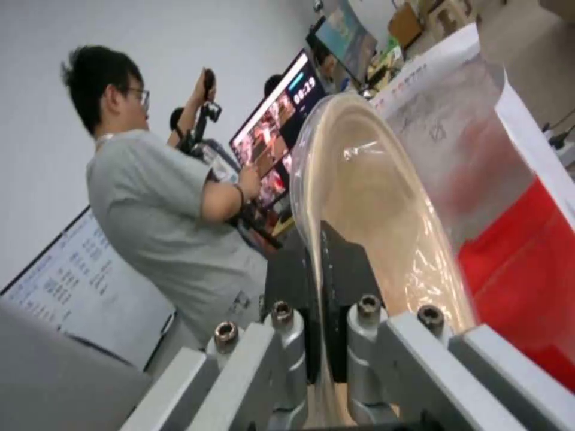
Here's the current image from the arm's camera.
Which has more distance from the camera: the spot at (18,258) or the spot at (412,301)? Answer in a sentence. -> Of the spot at (412,301) and the spot at (18,258), the one farther from the camera is the spot at (18,258).
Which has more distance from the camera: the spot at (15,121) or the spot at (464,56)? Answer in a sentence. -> Of the spot at (464,56) and the spot at (15,121), the one farther from the camera is the spot at (15,121).
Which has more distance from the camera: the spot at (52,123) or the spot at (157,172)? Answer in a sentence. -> Of the spot at (157,172) and the spot at (52,123), the one farther from the camera is the spot at (52,123).
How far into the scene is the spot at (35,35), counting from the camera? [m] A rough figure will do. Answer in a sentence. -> The estimated depth of the spot at (35,35) from the camera is 2.4 metres.
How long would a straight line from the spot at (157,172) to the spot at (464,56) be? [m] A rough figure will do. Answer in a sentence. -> A straight line from the spot at (157,172) to the spot at (464,56) would be 0.7 metres long.
